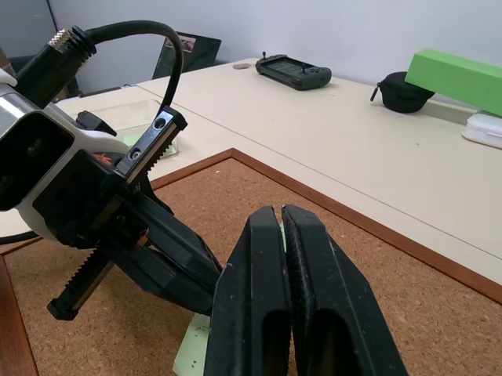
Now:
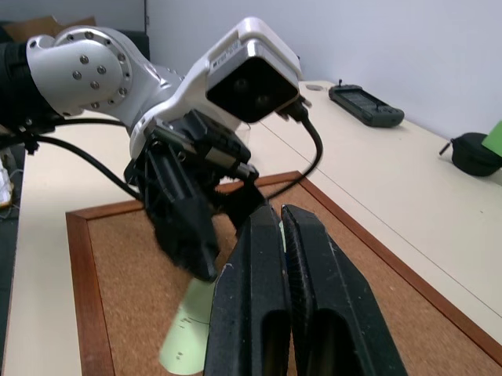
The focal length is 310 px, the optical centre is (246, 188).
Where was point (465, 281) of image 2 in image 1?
[413, 211]
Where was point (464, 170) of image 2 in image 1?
[396, 110]
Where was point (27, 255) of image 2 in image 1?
out of view
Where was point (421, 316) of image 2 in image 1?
[375, 255]
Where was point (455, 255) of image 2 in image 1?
[400, 190]
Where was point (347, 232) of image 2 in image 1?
[291, 194]
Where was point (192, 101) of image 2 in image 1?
moved
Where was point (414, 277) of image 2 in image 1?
[363, 220]
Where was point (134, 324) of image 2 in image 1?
[69, 351]
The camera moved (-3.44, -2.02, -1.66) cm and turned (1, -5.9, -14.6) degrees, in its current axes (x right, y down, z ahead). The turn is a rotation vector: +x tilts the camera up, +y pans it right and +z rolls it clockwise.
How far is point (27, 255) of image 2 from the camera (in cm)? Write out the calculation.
Match in image 1: out of view, so can't triangulate
Estimated depth ≈ 26.3 cm
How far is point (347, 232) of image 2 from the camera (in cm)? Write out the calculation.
Match in image 1: (291, 194)
Lens distortion: small
With the camera's turn undone = (291, 194) rotated by (-1, 5.9, 14.6) degrees = (320, 215)
Shift in x = 320 − 347 = -27 px
Pixels from centre = 320 − 246 = 74 px
Depth = (focal length × move right − pixels from centre × move ahead) ÷ shift = (310 × (-3.44) − 74 × (-1.66)) ÷ (-27) = (-1066.4 − (-122.84)) ÷ (-27) = -943.56 ÷ (-27) = 34.9 cm
